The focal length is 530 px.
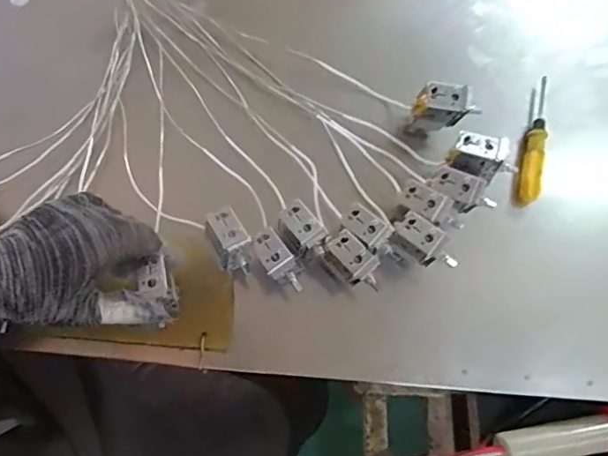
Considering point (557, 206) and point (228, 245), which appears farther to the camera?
point (557, 206)

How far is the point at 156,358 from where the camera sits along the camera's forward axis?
0.45m

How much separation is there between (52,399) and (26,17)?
0.37 meters

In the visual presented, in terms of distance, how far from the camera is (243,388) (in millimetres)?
591

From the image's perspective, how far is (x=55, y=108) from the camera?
0.55m

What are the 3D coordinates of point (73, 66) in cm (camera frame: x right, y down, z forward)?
(-24.2, -16.9, 52.8)

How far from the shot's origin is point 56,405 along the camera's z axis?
490 mm

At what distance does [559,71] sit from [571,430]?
340 mm

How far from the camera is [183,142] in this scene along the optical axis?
51.5 centimetres

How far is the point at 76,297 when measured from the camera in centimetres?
34.8

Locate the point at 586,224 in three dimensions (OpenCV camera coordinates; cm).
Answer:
(26.2, -0.2, 54.6)

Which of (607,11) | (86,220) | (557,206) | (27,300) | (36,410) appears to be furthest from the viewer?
(607,11)

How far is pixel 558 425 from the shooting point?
49.7 centimetres

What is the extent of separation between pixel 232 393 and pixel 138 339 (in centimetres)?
17.6

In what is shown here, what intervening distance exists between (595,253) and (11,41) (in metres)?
0.60

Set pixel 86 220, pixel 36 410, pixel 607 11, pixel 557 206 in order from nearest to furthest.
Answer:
pixel 86 220, pixel 36 410, pixel 557 206, pixel 607 11

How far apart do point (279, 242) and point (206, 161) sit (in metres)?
0.16

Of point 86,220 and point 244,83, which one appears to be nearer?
point 86,220

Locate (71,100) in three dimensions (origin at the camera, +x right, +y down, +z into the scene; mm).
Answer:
(-254, -139, 548)

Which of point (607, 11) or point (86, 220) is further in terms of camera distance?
point (607, 11)

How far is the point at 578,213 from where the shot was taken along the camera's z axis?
0.55 meters

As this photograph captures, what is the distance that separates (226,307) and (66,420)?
0.20 metres

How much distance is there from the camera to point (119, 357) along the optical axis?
442mm
